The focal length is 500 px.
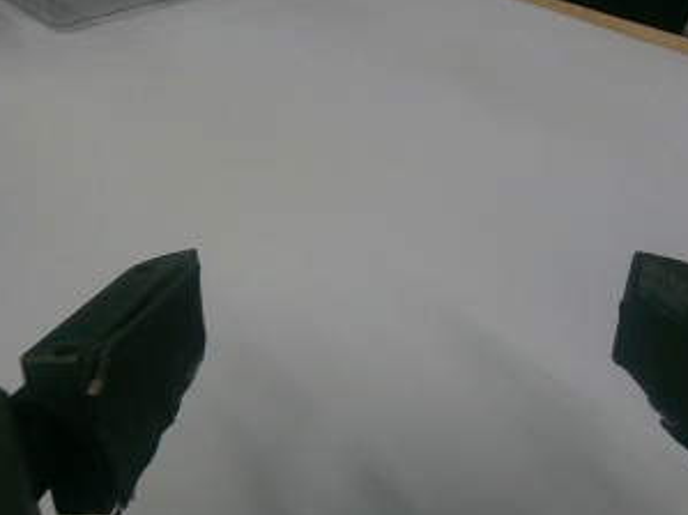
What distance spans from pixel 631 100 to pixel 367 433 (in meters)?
0.272

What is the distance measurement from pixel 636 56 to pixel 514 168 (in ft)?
0.599

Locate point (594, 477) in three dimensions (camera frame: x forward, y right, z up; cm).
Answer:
(14.4, 7.3, -6.4)

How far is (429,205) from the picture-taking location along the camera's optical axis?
8.89 inches

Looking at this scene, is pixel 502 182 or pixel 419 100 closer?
pixel 502 182

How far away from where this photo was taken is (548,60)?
13.12 inches

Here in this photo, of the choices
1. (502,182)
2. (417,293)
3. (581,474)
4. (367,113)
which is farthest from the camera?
(367,113)

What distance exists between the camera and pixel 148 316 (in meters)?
0.073

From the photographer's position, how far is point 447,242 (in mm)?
210

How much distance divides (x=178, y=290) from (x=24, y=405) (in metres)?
0.026

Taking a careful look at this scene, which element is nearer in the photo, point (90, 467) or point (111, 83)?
point (90, 467)

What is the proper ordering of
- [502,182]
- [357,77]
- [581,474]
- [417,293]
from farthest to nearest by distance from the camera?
1. [357,77]
2. [502,182]
3. [417,293]
4. [581,474]

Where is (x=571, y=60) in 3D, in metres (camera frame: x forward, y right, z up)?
(0.334, 0.156, 0.135)

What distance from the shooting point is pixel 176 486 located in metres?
0.139

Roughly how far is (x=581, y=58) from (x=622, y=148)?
110mm

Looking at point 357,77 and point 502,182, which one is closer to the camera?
point 502,182

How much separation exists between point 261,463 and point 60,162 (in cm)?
17.9

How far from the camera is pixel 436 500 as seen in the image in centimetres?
13.8

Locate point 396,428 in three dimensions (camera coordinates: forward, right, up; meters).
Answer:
(0.152, 0.016, -0.052)

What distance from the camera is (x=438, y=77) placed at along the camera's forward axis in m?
0.313

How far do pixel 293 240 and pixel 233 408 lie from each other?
2.98 inches

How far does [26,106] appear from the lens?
0.271 m

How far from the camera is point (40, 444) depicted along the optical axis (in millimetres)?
64
